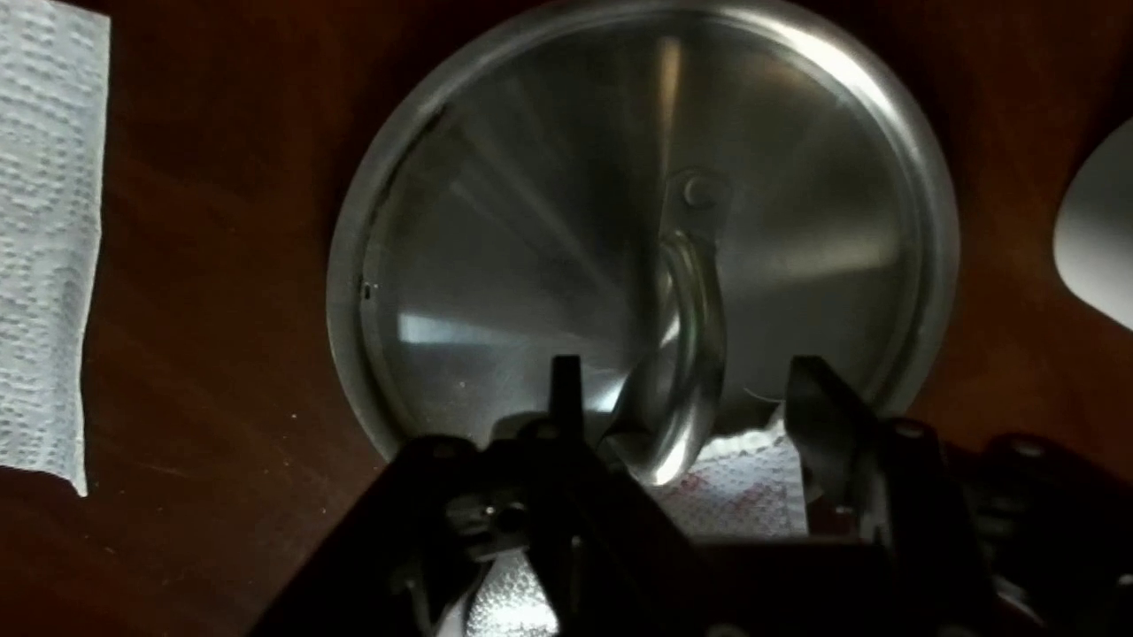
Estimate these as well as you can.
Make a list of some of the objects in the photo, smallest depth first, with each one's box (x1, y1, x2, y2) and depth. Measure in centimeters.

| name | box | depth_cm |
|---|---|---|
| white paper towel | [0, 0, 109, 495] | 16.0 |
| silver metal pot lid | [328, 0, 959, 457] | 18.9 |
| white paper towel | [466, 418, 807, 637] | 23.9 |

